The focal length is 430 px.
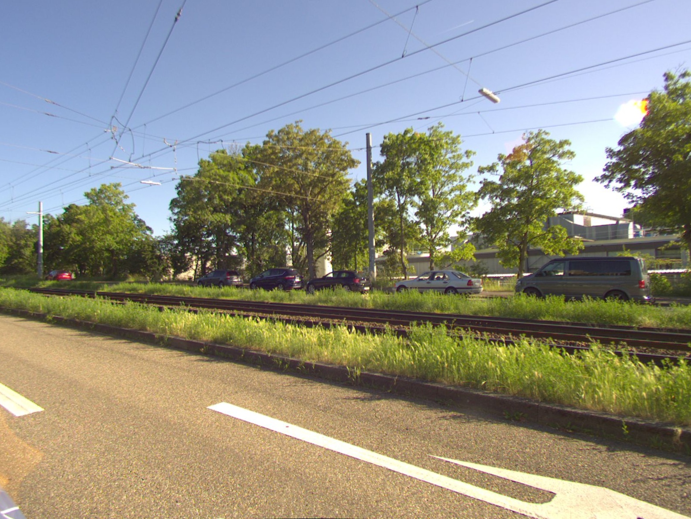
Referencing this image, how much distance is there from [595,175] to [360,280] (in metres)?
13.4

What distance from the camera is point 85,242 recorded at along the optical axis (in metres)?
61.5

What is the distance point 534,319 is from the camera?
11.5 m

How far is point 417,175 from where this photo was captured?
29087 mm

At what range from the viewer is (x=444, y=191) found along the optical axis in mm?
36388

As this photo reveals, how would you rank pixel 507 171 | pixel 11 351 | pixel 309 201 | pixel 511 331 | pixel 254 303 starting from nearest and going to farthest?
pixel 11 351
pixel 511 331
pixel 254 303
pixel 507 171
pixel 309 201

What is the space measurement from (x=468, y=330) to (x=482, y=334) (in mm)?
968

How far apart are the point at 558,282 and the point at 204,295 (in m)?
15.9

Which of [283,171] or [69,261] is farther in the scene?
[69,261]

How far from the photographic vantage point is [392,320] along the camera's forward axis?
1135 cm

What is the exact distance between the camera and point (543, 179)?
28.4 m

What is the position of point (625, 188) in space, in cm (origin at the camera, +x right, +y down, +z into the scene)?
(1315, -323, 2124)

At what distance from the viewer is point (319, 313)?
12933 millimetres

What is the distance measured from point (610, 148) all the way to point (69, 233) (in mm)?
67795

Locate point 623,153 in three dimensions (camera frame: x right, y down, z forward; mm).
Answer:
(12397, -4599, 20163)

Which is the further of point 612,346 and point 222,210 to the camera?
point 222,210

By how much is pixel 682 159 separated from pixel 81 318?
2241 cm

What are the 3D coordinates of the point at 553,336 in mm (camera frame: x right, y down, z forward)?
(4176, 1511, 9035)

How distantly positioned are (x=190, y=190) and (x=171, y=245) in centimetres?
2033

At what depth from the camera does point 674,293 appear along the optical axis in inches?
827

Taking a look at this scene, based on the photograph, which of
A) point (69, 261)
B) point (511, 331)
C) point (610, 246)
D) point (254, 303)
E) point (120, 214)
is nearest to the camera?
point (511, 331)

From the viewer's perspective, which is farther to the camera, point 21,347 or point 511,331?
point 511,331

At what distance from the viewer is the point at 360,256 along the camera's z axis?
42112mm
